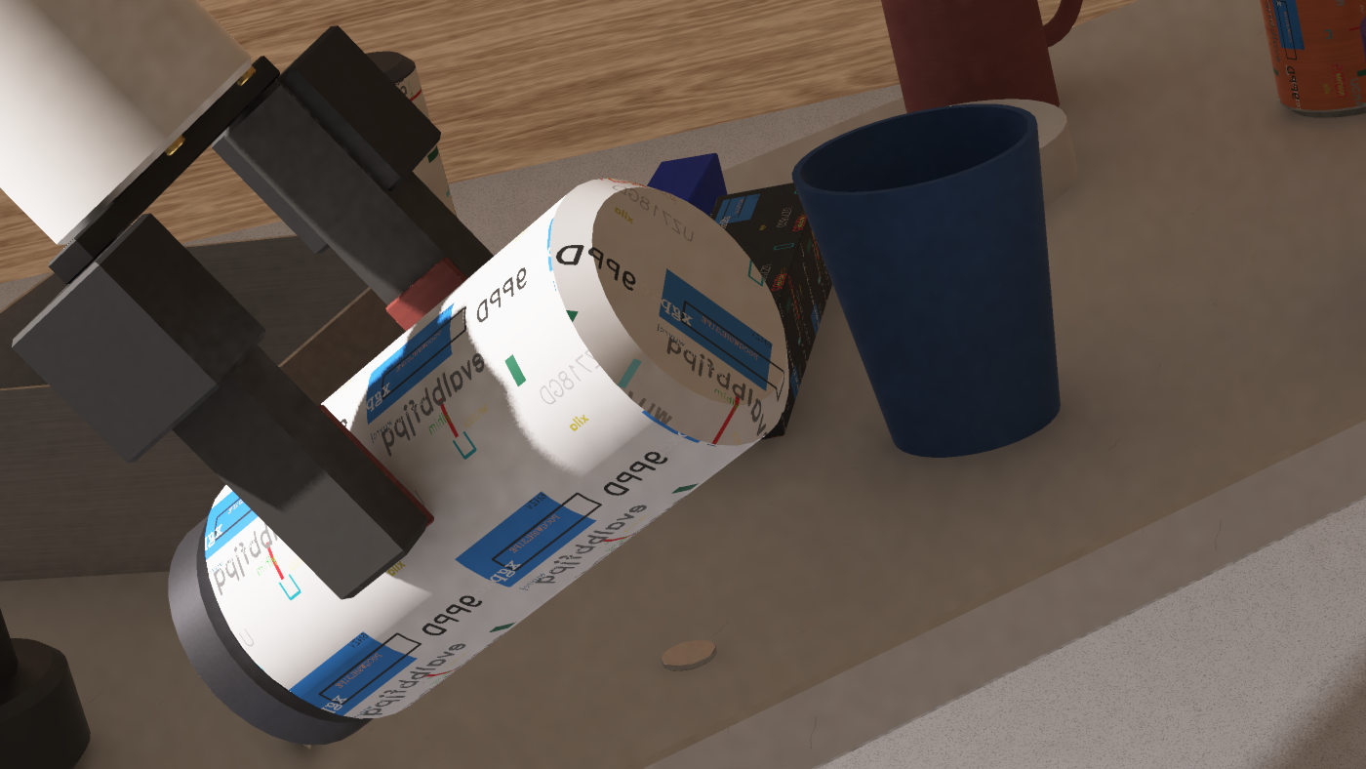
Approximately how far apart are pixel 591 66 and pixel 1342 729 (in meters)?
1.953

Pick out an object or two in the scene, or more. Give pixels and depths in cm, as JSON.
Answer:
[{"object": "cup", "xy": [942, 271], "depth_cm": 129.9}, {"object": "coin", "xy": [689, 655], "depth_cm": 122.5}]

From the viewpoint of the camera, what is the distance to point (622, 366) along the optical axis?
746mm

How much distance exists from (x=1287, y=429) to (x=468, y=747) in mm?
304

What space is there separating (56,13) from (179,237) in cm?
378.1

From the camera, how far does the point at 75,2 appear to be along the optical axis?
30.15 inches

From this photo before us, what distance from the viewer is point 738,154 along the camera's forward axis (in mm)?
4308

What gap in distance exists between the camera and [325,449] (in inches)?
30.17

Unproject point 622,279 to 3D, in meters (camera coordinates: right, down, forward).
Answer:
(-0.012, -0.021, 0.755)

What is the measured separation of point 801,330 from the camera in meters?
1.456

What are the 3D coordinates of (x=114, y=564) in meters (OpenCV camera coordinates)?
(-0.215, 0.068, 1.423)

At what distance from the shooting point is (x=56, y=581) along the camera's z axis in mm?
1434

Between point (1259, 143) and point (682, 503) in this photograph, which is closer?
point (682, 503)

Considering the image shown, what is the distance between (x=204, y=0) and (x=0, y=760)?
324.1 centimetres

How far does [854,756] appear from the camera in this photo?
9.198ft

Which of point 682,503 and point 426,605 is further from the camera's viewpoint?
point 682,503

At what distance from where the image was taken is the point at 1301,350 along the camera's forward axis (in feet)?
4.427

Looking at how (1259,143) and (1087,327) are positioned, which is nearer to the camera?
(1087,327)
